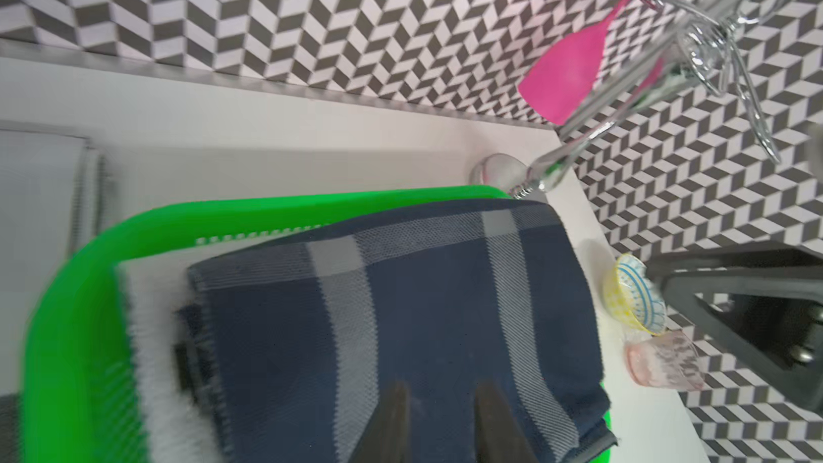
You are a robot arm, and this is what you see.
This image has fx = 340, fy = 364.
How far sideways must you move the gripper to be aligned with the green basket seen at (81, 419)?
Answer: Close to 13.7 cm to the left.
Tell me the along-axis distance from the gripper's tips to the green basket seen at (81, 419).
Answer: Roughly 2.2 cm ahead of the tips.
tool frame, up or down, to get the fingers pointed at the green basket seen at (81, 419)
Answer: Move the gripper down.
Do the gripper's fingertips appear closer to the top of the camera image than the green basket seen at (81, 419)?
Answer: Yes.
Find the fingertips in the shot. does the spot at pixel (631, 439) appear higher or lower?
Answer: The spot at pixel (631, 439) is lower in the shot.
